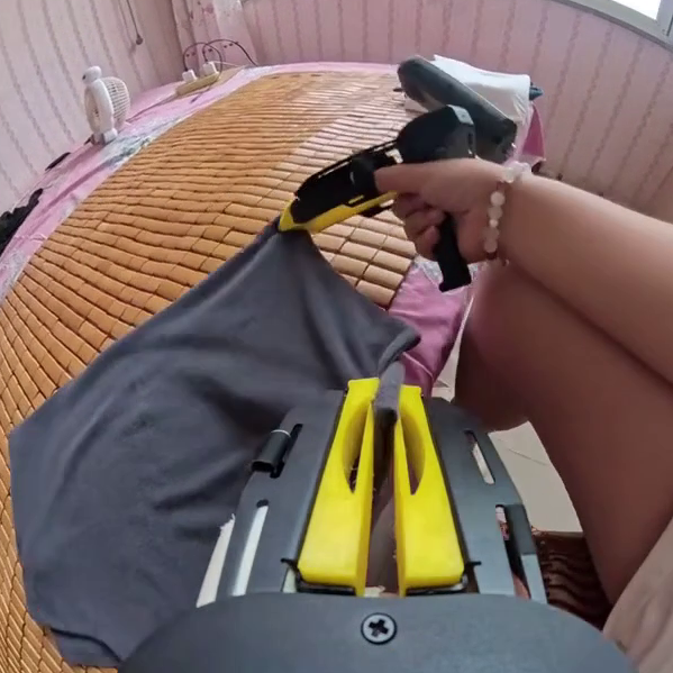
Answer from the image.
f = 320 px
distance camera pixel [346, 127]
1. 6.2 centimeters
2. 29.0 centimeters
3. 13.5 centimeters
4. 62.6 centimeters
4. 62.6 centimeters
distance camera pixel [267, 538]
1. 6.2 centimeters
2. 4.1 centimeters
1. 6.2 centimeters
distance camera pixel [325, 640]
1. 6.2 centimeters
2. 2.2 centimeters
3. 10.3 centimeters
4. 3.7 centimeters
4. 3.7 centimeters
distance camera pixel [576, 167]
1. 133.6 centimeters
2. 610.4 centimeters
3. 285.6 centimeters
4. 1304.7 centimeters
1. 133.6 centimeters
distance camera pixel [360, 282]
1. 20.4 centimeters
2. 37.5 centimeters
2. 37.5 centimeters
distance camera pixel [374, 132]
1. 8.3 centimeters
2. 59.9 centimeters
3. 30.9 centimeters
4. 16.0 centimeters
2. 59.9 centimeters
